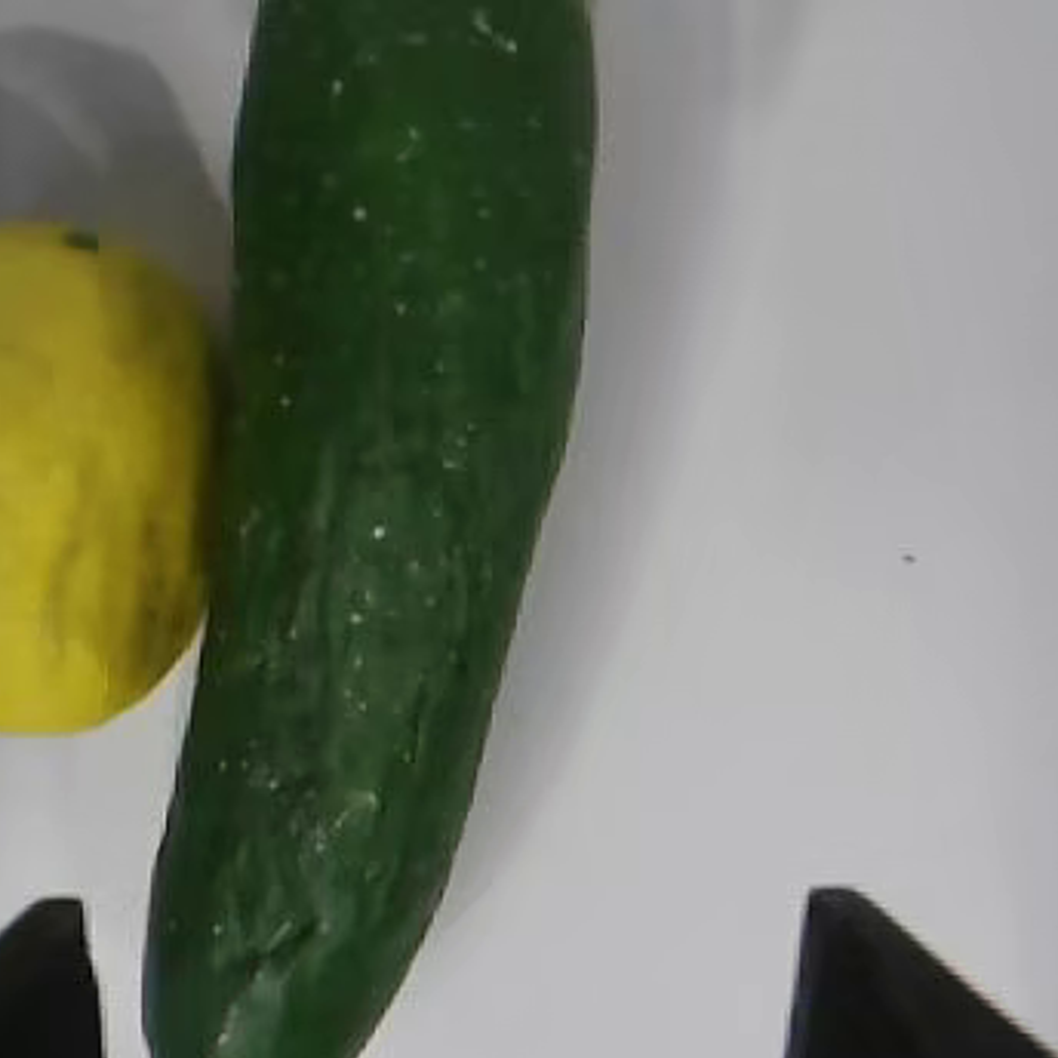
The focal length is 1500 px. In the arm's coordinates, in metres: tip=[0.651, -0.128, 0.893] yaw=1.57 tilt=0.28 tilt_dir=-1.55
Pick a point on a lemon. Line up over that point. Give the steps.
Lemon: at (35, 401)
Spot straight below the gripper: (622, 564)
Offset right in the picture: about -0.067 m
Offset up in the picture: about 0.028 m
Picture right, in the arm's axes = (cos(yaw), sin(yaw)) = (cos(1.57), sin(1.57)) = (0.001, 1.000)
Picture up, in the arm's axes = (-sin(yaw), cos(yaw)) = (-1.000, 0.001)
Move = offset right * picture right + offset up * picture up = -0.067 * (0.001, 1.000) + 0.028 * (-1.000, 0.001) = (-0.028, -0.067) m
New position = tip + move = (0.651, -0.128) + (-0.028, -0.067) = (0.623, -0.195) m
Length of the move = sqrt((-0.028)^2 + (-0.067)^2) = 0.073 m
Lined up before the move (within 0.02 m)? 0.073 >= 0.02, so no
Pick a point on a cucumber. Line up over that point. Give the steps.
Cucumber: at (413, 167)
Spot straight below the gripper: (622, 564)
Offset right in the picture: about -0.020 m
Offset up in the picture: about 0.056 m
Picture right, in the arm's axes = (cos(yaw), sin(yaw)) = (cos(1.57), sin(1.57)) = (0.001, 1.000)
Picture up, in the arm's axes = (-sin(yaw), cos(yaw)) = (-1.000, 0.001)
Move = offset right * picture right + offset up * picture up = -0.020 * (0.001, 1.000) + 0.056 * (-1.000, 0.001) = (-0.056, -0.020) m
New position = tip + move = (0.651, -0.128) + (-0.056, -0.020) = (0.595, -0.148) m
Length of the move = sqrt((-0.056)^2 + (-0.020)^2) = 0.059 m
Lined up before the move (within 0.02 m)? 0.059 >= 0.02, so no
